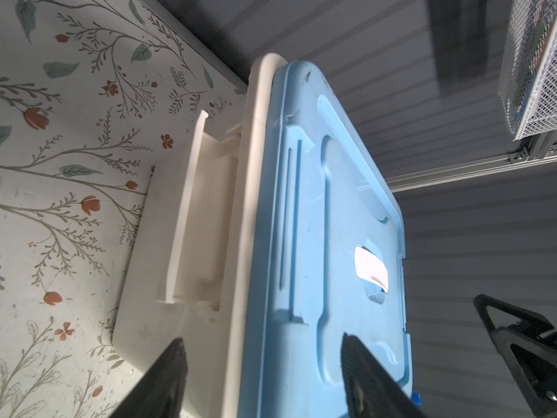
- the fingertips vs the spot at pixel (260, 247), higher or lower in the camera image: lower
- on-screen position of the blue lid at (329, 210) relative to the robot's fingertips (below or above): above
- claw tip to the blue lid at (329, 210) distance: 11.7 centimeters
